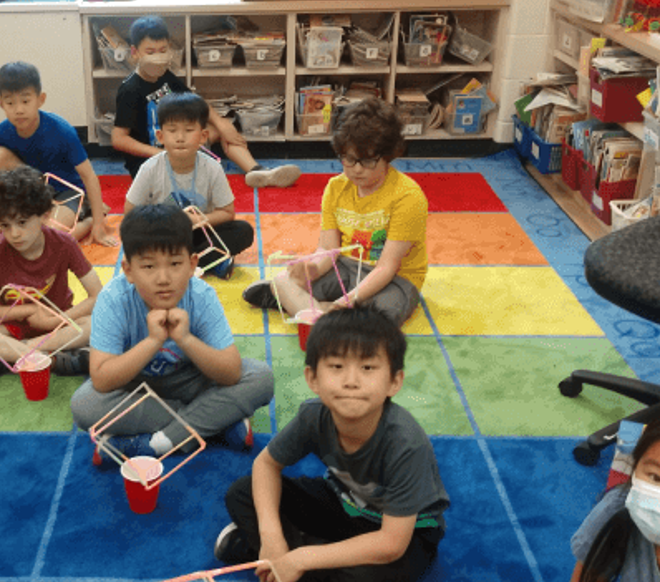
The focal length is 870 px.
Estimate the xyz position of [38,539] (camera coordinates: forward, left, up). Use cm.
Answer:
(199, 67, -57)

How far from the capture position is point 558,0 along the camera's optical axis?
444cm

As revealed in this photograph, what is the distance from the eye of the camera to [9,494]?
2136mm

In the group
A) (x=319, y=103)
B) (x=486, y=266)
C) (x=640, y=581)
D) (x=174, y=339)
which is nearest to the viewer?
(x=640, y=581)

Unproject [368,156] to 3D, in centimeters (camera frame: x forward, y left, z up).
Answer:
(278, -12, 43)

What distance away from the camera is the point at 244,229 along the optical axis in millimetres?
3481

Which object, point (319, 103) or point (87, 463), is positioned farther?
point (319, 103)

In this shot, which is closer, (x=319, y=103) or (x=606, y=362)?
(x=606, y=362)

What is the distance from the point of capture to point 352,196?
9.94 feet

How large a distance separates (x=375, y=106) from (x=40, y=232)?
1.12 m

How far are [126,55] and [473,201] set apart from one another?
198 centimetres

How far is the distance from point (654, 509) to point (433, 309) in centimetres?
187

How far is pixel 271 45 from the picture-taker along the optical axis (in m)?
4.68

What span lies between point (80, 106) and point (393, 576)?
3547mm

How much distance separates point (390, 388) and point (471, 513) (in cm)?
61

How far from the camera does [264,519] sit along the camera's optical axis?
1802mm

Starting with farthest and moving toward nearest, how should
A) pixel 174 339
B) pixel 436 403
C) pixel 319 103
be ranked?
pixel 319 103 > pixel 436 403 > pixel 174 339

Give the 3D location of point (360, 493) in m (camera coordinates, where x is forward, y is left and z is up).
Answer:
(1.83, -0.06, -0.43)

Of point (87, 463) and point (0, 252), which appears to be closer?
point (87, 463)

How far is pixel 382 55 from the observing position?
4735mm

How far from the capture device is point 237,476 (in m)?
2.25

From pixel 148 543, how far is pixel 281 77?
3627 millimetres

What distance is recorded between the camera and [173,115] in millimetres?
3163
